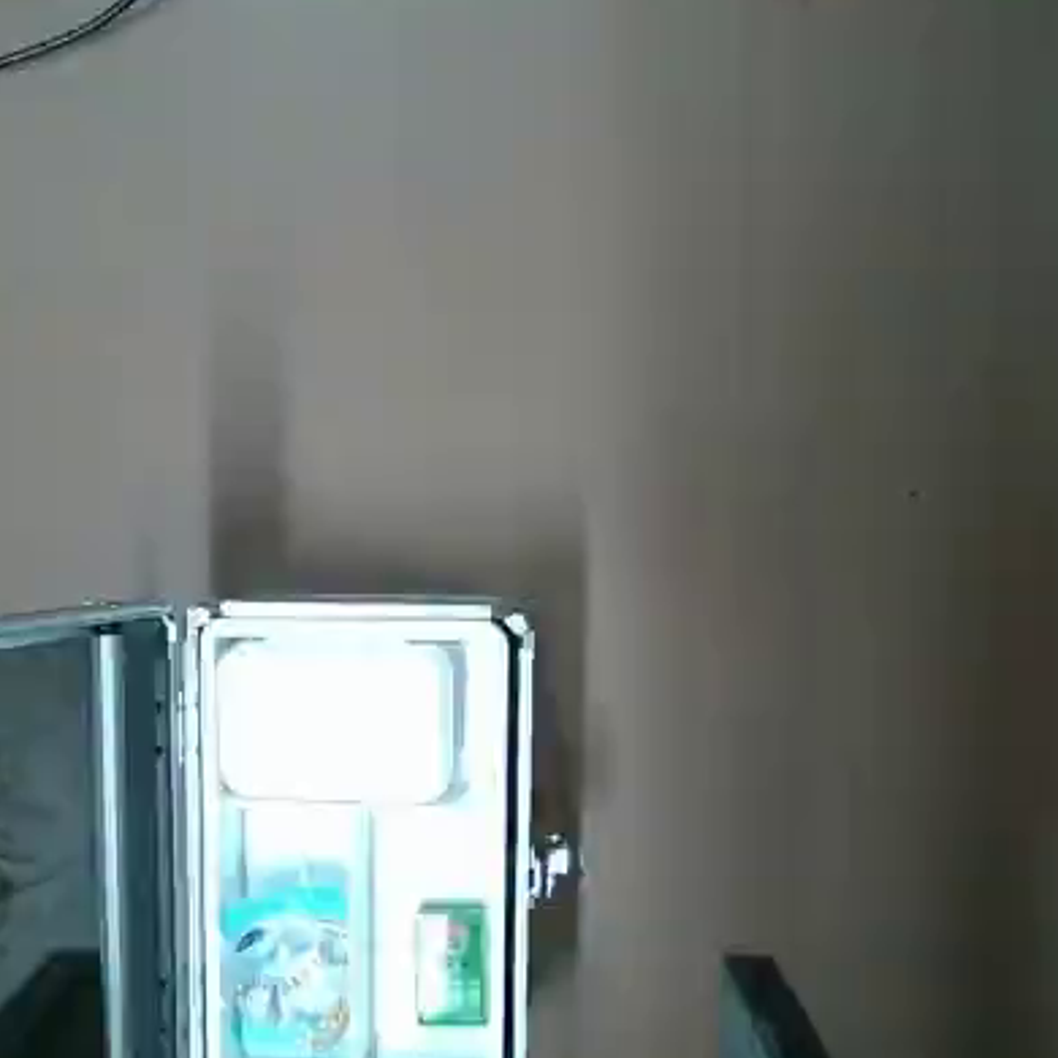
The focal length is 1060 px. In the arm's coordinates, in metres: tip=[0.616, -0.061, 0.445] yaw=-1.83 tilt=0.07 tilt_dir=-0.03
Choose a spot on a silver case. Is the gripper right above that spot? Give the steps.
Silver case: pixel (321, 861)
Where the gripper would land: (481, 696)
Gap right in the picture ≈ -0.081 m
Gap up in the picture ≈ -0.086 m
Picture right, in the arm's axes = (cos(yaw), sin(yaw)) = (cos(-1.83), sin(-1.83)) = (-0.256, -0.967)
Picture up, in the arm's axes = (-sin(yaw), cos(yaw)) = (0.967, -0.256)
Move = gap right × picture right + gap up × picture up = -0.081 × (-0.256, -0.967) + (-0.086) × (0.967, -0.256) = (-0.062, 0.100) m
Target = tip + move = (0.616, -0.061) + (-0.062, 0.100) = (0.554, 0.039) m
Distance to move = √((-0.062)² + 0.100²) = 0.118 m
Lined up (within 0.02 m)? 0.118 ≥ 0.02, so no
